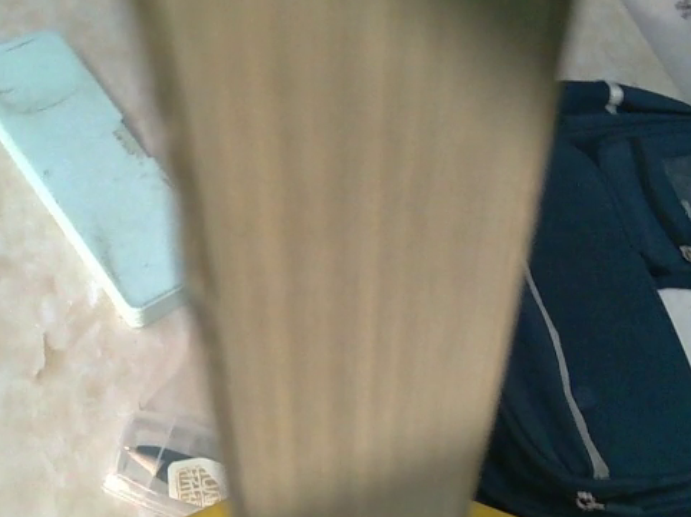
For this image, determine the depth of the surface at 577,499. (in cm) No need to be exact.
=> 28 cm or so.
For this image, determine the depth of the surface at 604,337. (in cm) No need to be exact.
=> 33 cm or so.
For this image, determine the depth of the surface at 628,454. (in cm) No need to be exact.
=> 29 cm or so.
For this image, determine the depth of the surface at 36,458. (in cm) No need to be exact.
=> 26 cm or so.
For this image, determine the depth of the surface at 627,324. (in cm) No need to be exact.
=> 34 cm or so.
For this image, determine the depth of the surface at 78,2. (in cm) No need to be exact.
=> 40 cm or so.
